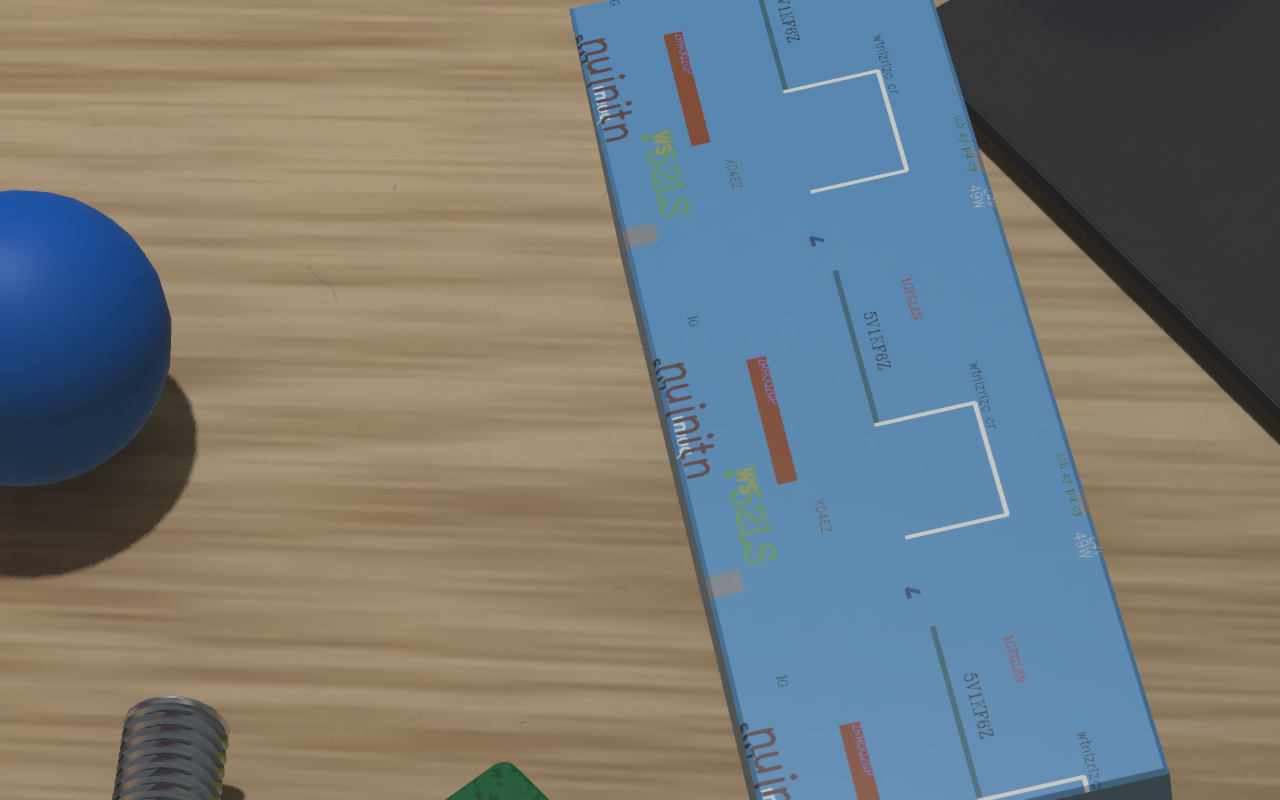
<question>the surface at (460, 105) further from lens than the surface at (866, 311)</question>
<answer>yes</answer>
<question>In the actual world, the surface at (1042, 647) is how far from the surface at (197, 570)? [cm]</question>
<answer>19.9 centimetres</answer>
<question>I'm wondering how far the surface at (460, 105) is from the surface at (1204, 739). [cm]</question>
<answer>22.2 centimetres</answer>
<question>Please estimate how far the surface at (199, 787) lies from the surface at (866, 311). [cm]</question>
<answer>14.7 centimetres</answer>
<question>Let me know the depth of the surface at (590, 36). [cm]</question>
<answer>95.4 centimetres</answer>
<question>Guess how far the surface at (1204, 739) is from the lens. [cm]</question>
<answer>92.3 centimetres</answer>
